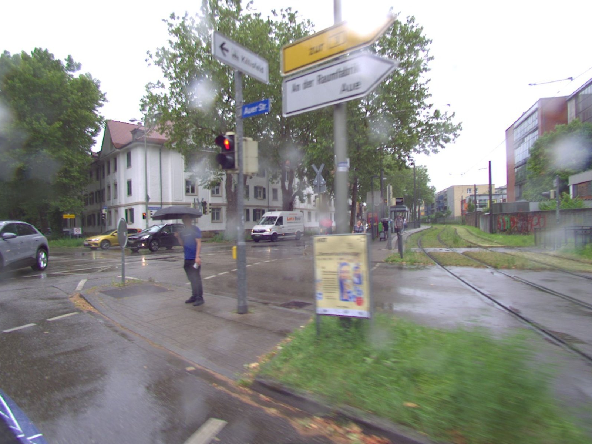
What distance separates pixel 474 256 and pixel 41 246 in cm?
1577

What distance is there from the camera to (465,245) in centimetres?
2126

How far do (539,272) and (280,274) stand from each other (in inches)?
294

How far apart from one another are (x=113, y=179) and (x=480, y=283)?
4287 centimetres

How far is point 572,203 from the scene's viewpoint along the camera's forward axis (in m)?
23.3

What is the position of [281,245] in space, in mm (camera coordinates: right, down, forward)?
(-1239, 1892, 30799)

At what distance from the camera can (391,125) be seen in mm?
3820

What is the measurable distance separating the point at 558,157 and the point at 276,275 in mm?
45800

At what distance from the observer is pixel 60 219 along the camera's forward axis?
4031 cm

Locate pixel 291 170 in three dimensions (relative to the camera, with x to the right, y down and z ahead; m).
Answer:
(-0.06, -0.62, 4.55)

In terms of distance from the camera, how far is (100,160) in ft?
149

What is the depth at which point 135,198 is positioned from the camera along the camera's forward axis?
38.4 metres

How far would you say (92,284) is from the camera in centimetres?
904

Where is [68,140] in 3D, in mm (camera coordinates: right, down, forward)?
(-23440, -8221, 38115)

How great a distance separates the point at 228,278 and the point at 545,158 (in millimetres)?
46698

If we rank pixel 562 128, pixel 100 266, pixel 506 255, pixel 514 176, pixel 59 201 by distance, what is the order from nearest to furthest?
pixel 100 266, pixel 506 255, pixel 59 201, pixel 562 128, pixel 514 176

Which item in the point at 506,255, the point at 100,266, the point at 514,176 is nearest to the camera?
the point at 100,266

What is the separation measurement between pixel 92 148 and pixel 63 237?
1060 centimetres

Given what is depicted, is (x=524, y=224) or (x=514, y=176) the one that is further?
(x=514, y=176)

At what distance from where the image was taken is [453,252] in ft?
55.5

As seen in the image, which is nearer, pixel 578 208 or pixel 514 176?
pixel 578 208

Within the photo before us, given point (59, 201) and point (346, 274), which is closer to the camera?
point (346, 274)

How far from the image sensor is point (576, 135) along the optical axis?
4132cm
